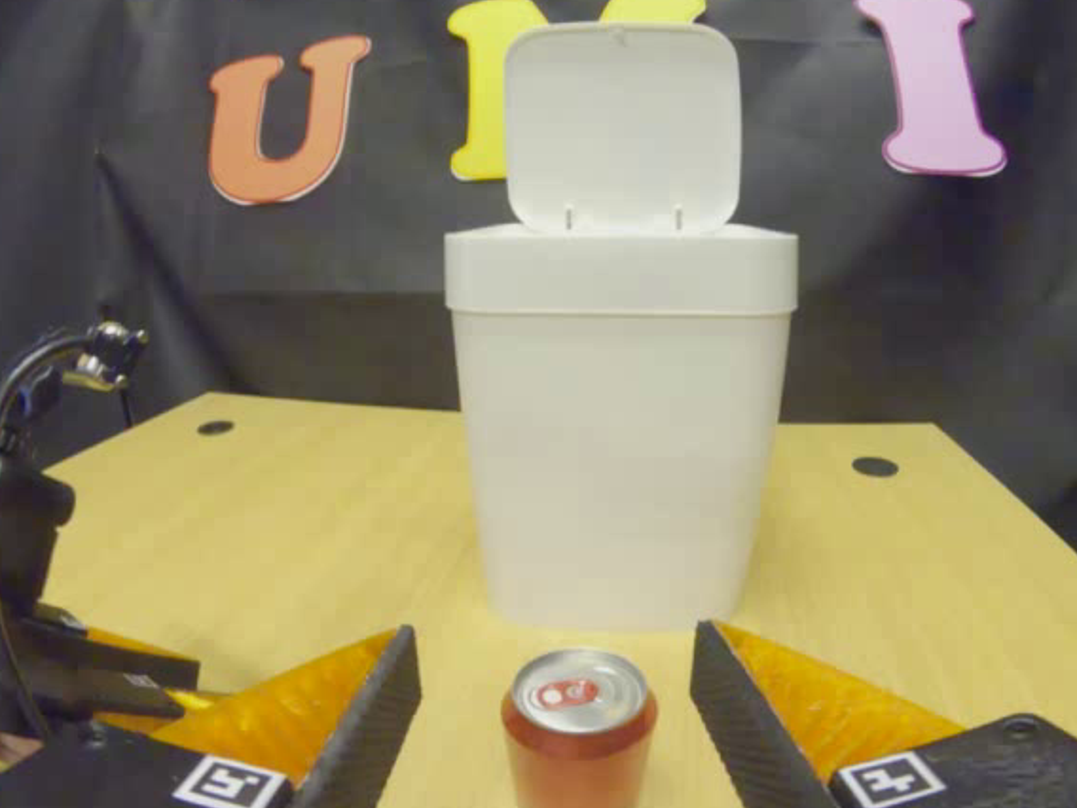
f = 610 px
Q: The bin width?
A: About 7.2 inches across.
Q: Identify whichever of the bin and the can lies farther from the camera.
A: It's the bin.
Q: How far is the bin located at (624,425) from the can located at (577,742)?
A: Estimated: 7.7 inches.
